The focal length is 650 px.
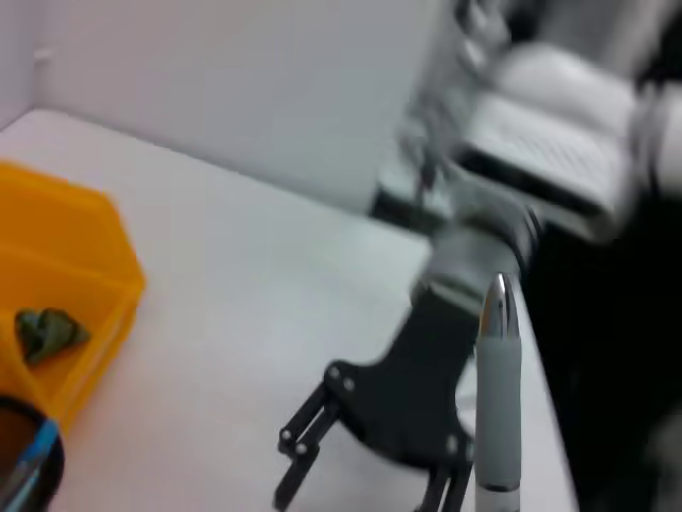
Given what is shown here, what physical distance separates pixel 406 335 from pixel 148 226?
33.7 centimetres

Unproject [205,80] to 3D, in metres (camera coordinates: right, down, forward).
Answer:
(-0.142, -0.197, 0.722)

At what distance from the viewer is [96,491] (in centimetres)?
39.4

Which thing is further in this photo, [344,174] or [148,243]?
[344,174]

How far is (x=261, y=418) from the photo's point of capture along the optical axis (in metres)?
0.480

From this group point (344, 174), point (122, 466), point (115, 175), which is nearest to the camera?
point (122, 466)

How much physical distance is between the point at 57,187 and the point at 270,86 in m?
0.348

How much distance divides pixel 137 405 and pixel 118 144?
379mm

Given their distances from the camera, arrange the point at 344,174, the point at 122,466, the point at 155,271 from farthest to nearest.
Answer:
1. the point at 344,174
2. the point at 155,271
3. the point at 122,466

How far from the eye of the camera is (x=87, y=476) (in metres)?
0.400

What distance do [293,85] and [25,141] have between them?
288 millimetres

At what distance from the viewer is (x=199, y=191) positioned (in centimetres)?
70.6

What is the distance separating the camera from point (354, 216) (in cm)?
76.7

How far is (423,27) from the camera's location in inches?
26.92

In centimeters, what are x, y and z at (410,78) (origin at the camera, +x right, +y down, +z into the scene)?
(8.5, -19.8, 71.5)

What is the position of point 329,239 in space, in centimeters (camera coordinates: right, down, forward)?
(-0.4, -2.1, 70.9)

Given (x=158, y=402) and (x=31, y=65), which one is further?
(x=31, y=65)

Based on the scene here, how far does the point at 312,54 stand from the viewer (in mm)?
701

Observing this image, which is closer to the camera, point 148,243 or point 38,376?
point 38,376

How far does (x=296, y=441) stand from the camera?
355 millimetres

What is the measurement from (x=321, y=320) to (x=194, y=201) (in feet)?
0.663

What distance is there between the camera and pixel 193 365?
19.71 inches

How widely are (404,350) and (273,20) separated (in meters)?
0.443
